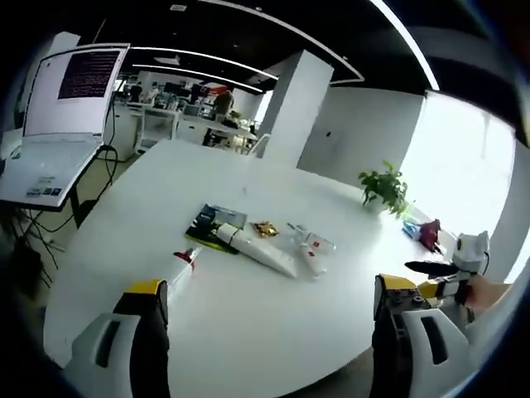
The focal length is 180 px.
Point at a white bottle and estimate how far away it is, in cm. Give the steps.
Position in the image: (252, 246)
Edge pixels: (219, 228), (295, 270)
Size in the image = sqrt((295 - 219)**2 + (270 - 228)**2) = 87 px
True size ~ 18.1 cm
Depth = focal length * true size / size in the image = 180 * 18.1 / 87 = 37.4 cm
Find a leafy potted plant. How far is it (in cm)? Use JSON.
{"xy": [385, 191], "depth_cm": 91.1}
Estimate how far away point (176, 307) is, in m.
0.192
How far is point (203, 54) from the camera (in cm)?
335.0
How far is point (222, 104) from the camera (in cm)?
368.9
